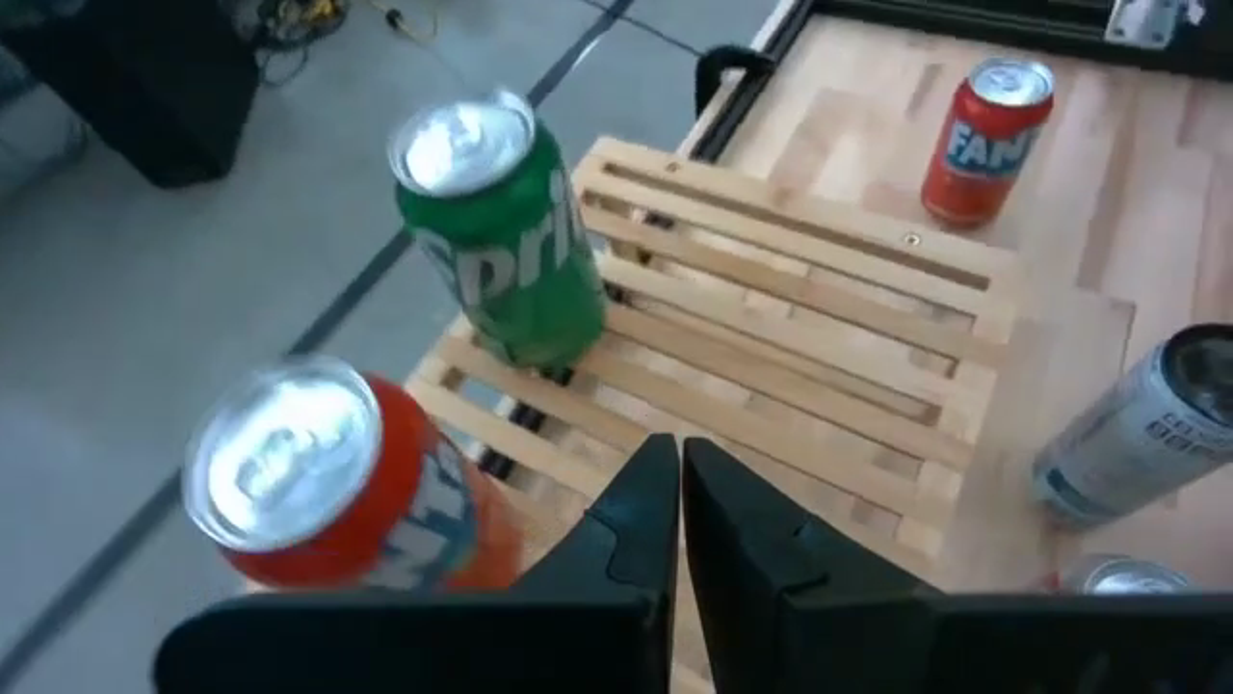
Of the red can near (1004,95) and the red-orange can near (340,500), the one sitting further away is the red can.
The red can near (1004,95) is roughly 63 mm across.
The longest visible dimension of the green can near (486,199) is 120 mm.
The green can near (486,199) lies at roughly 214 mm from the camera.
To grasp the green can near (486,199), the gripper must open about 58 mm.
